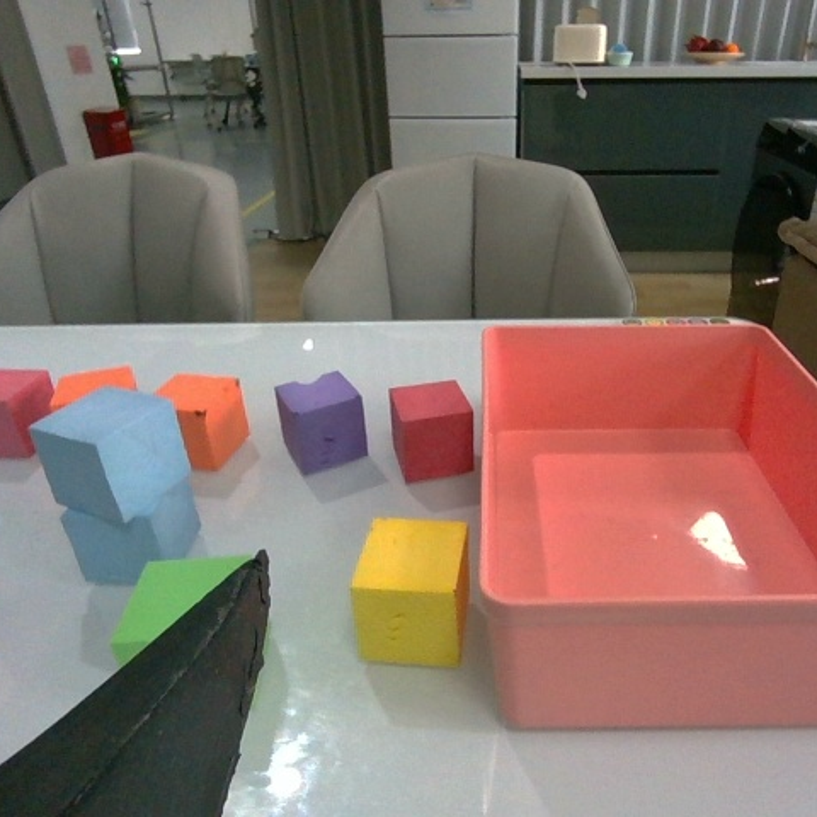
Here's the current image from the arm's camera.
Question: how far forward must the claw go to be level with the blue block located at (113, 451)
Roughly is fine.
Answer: Approximately 269 mm.

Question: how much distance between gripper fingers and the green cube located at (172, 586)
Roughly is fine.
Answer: Approximately 334 mm.

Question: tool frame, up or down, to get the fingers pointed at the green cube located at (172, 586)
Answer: Down.

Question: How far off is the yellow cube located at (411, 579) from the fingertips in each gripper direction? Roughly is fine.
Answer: Left 40 mm, down 199 mm, forward 207 mm.

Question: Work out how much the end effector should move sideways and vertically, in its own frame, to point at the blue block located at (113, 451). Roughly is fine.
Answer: Left 225 mm, down 155 mm.

